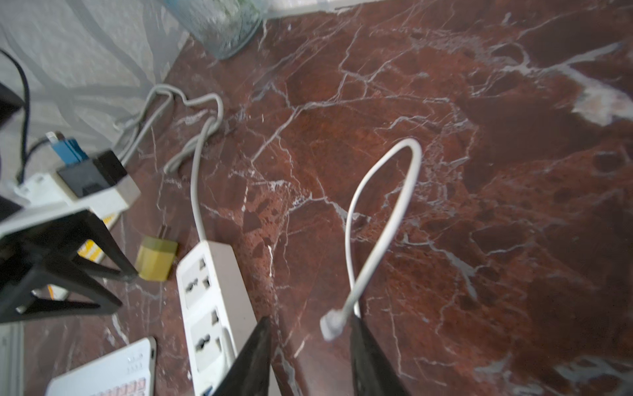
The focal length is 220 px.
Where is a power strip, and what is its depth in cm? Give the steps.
Pixel: (218, 316)
Edges: (183, 321), (252, 311)
Apparent size = sqrt((252 - 183)^2 + (321 - 311)^2) = 70 px
Actual size ≈ 6.2 cm
Depth = focal length * actual size / apparent size = 220 * 6.2 / 70 = 19.5 cm
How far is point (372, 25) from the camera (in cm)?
24.0
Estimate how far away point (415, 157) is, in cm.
17.2
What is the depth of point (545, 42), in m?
0.153
